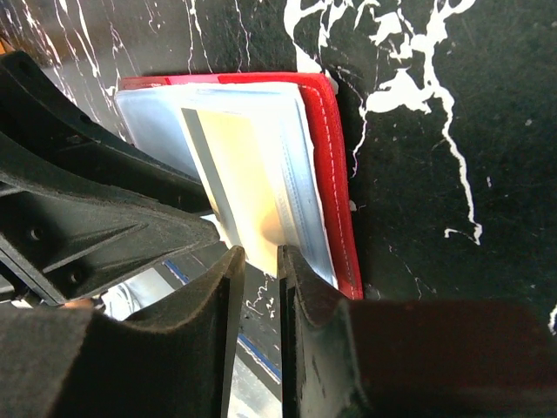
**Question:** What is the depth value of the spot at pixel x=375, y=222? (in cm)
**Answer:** 12.1 centimeters

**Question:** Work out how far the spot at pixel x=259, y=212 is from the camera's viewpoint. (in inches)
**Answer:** 6.0 inches

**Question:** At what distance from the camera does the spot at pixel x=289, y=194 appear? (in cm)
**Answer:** 13.2 centimeters

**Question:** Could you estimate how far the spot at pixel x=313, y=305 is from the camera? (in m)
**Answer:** 0.081 meters

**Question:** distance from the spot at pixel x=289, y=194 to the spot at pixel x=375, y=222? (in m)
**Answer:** 0.034 meters

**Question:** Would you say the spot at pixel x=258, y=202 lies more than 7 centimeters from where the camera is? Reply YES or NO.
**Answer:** YES

